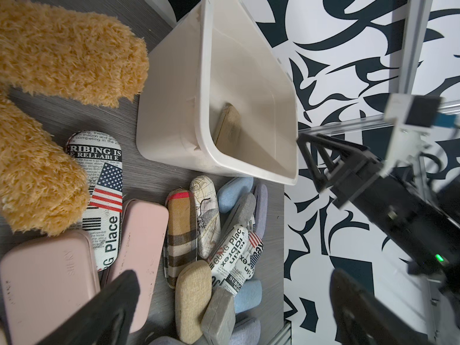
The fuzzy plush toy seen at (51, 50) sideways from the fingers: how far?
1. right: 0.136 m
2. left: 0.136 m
2. left: 0.136 m
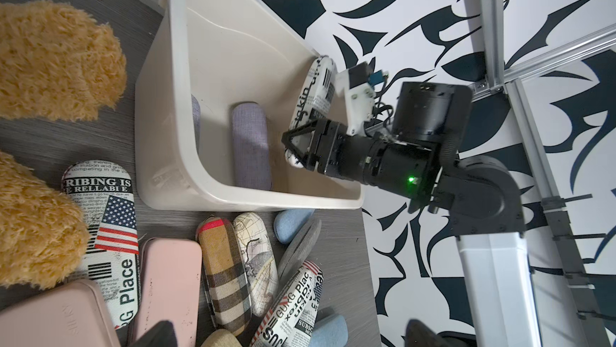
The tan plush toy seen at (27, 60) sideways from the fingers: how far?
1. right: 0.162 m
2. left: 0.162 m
2. left: 0.162 m
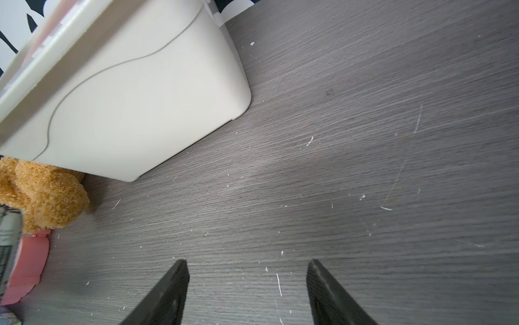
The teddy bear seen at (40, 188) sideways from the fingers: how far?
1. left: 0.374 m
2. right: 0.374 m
1. left: 0.374 m
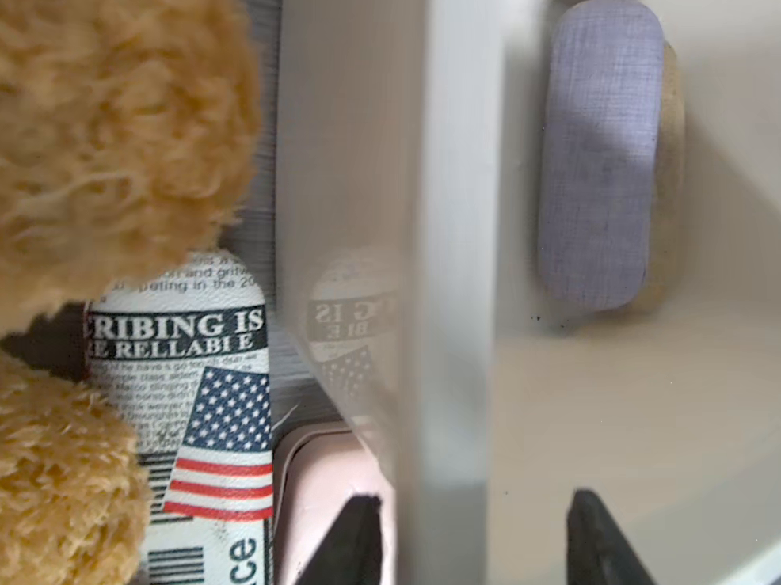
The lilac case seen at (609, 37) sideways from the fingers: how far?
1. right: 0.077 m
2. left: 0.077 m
1. right: 0.077 m
